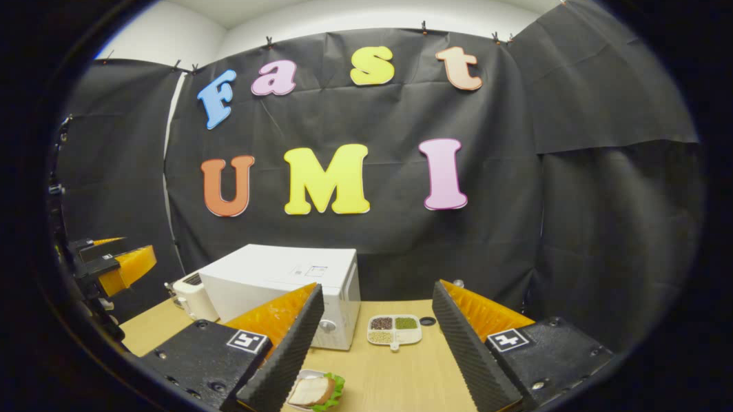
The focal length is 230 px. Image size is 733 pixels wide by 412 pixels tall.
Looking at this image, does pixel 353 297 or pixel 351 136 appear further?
pixel 351 136

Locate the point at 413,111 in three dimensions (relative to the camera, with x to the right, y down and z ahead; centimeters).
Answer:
(19.0, -43.0, 80.0)

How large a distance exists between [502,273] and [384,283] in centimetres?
53.1

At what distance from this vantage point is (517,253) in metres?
0.767

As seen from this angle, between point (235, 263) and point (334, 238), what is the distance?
1.376ft

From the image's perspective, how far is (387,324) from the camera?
0.597m

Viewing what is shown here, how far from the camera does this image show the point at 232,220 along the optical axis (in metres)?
0.887

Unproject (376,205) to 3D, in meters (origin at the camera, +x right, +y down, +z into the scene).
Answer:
(0.039, -0.001, 0.851)

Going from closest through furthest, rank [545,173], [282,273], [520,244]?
[282,273] < [545,173] < [520,244]

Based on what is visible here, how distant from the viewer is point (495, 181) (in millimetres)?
768

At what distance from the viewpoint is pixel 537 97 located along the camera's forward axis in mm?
609

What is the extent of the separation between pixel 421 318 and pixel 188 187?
4.165 ft

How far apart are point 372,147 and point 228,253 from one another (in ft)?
2.895

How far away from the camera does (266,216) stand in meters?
0.879

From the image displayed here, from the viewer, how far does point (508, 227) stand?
0.770 metres

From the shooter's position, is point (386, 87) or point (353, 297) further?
point (386, 87)

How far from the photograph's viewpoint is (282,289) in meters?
0.440

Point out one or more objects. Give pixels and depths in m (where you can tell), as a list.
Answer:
- small plate [306,374]
- microwave [279,277]: 0.490 m
- white appliance [192,297]
- small dark disc [428,321]: 0.592 m
